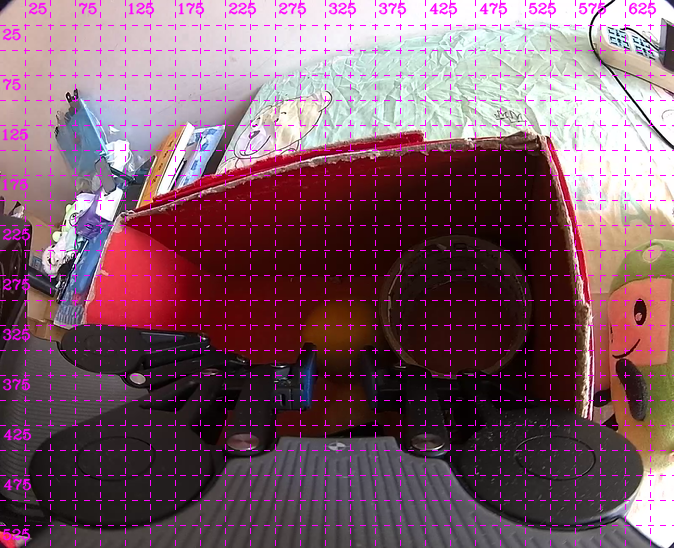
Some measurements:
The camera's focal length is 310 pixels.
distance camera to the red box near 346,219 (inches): 6.9
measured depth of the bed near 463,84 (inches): 12.0
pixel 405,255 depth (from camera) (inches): 6.9
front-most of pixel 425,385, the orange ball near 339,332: pixel 425,385
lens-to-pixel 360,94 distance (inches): 14.5
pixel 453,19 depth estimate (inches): 13.5
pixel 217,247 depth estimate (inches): 9.6
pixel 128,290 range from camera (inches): 8.7
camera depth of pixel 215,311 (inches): 12.0
